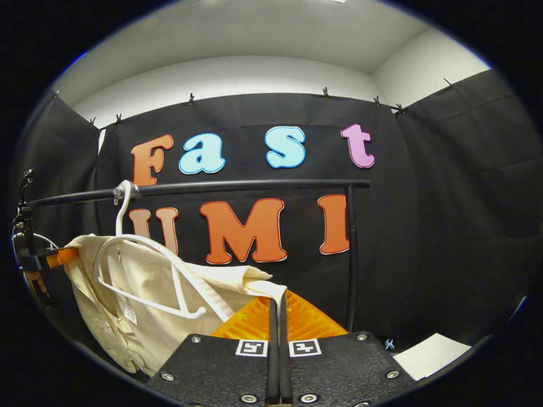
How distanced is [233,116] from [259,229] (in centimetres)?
69.3

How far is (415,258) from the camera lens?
78.7 cm

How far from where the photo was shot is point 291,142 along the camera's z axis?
0.853m

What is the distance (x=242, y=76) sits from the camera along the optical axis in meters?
0.986

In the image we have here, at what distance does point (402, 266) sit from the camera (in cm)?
78.1

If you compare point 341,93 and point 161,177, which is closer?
point 161,177

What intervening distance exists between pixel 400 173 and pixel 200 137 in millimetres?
1132

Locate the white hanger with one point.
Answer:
(154, 272)

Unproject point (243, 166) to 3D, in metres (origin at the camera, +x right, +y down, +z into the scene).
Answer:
(-0.129, -0.198, 0.835)

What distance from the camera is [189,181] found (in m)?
0.820

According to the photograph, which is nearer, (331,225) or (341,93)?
(331,225)

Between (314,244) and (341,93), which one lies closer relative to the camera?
(314,244)

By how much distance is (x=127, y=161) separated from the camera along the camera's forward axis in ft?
2.625

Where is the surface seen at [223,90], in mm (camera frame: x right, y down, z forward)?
(-316, -825, 948)

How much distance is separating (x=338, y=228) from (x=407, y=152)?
2.439ft

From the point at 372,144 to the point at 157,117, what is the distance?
126.1 cm

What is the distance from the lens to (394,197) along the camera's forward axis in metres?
0.835

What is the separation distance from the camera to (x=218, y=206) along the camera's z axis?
806mm

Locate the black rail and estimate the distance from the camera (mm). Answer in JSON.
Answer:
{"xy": [241, 185], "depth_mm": 289}
